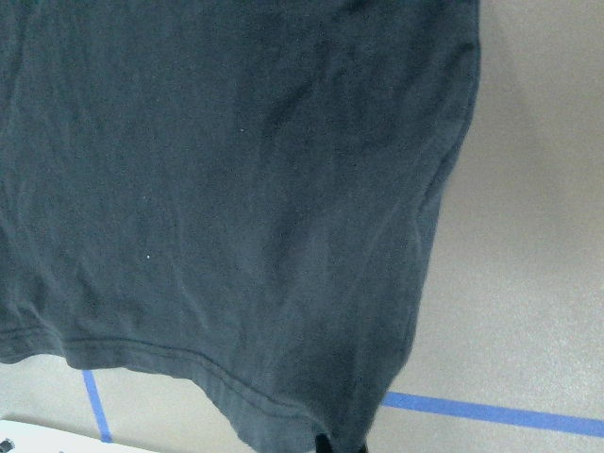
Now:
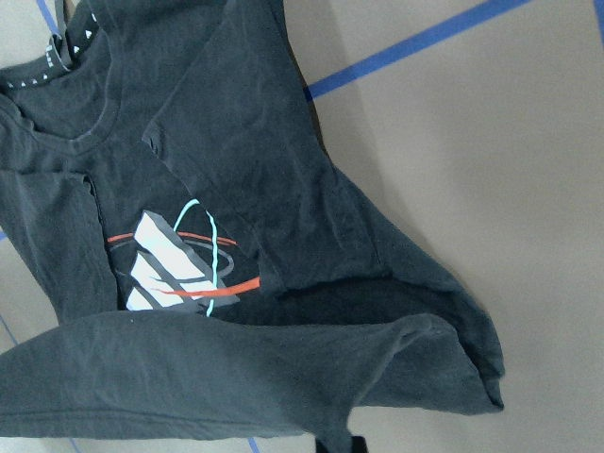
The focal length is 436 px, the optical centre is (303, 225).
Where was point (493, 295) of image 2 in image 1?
out of view
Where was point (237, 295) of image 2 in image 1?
out of view
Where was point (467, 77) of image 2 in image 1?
out of view
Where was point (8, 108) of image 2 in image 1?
out of view
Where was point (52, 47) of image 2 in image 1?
out of view
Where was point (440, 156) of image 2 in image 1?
out of view
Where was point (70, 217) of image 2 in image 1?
out of view
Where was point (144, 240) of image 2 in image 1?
out of view
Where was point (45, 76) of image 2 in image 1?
out of view
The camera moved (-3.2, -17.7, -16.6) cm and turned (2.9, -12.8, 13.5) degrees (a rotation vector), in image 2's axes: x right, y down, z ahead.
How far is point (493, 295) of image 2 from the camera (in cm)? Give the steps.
Match in image 1: out of view, so can't triangulate
Estimated depth: about 30.6 cm
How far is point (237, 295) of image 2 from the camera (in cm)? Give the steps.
Match in image 1: out of view, so can't triangulate
Estimated depth: about 41.5 cm
